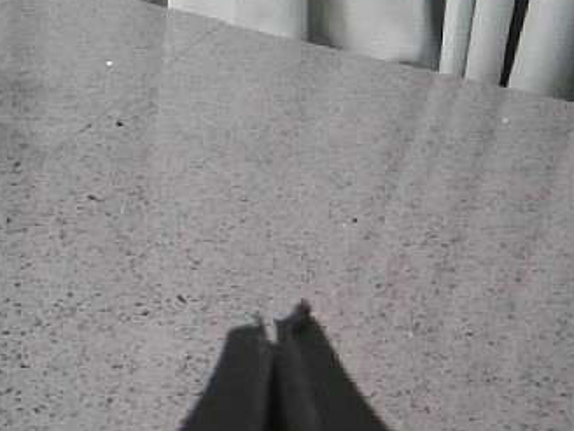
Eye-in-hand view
Prompt: Tell me the distance from the viewpoint to the spot at 119,153. I need it in mm.
Response: 516 millimetres.

Prompt: Tell me the distance from the viewpoint to the spot at 175,32. I need it in mm.
Response: 699 millimetres.

Prompt: Tell me the distance from the viewpoint to the spot at 392,174. I need it in mm.
Response: 537 millimetres.

Prompt: Tell me the distance from the viewpoint to the spot at 364,347. I need it in mm.
Response: 394 millimetres.

Prompt: Tell me the distance from the viewpoint to the spot at 384,204. I need it in mm.
Response: 504 millimetres.

Prompt: Tell me the distance from the viewpoint to the spot at 468,414. I need it in mm.
Response: 366 millimetres.

Prompt: Taking depth into account, what's the distance between the spot at 364,347 and the spot at 448,160? I need it in mm.
Response: 207 millimetres.

